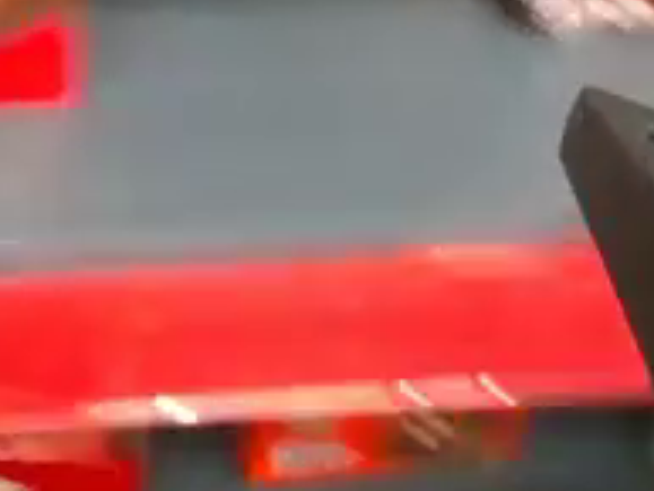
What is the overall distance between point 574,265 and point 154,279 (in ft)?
0.370

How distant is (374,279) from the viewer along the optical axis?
0.302 metres

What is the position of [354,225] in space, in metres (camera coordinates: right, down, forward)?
(0.006, -0.006, 0.305)

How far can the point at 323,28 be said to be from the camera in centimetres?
36.9

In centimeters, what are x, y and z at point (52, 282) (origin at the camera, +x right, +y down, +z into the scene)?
(-6.9, 1.0, 27.6)

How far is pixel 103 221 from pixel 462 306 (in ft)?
0.320

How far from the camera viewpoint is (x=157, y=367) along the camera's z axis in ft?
0.950

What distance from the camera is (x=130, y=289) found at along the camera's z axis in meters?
0.282

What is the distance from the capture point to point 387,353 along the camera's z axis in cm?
30.9

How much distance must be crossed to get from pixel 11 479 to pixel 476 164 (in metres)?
0.362

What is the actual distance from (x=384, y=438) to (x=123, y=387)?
44.2 cm

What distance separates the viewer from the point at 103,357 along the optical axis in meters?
0.284

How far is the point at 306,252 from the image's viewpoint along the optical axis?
0.297 m

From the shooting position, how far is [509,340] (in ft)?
1.047

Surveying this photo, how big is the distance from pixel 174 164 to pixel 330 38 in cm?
8.3

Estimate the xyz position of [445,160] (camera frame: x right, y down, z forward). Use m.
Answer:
(0.032, -0.025, 0.332)

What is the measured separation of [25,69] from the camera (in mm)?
307
